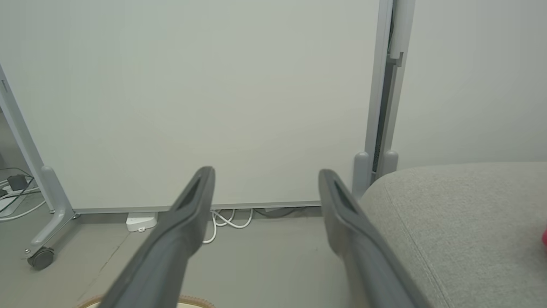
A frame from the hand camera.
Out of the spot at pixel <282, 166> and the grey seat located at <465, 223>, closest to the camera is the grey seat located at <465, 223>.
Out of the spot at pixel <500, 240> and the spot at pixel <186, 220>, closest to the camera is the spot at pixel <186, 220>.
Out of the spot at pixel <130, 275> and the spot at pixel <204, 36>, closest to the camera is the spot at pixel <130, 275>.
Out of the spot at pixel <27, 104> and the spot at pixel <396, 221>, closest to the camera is the spot at pixel <396, 221>.
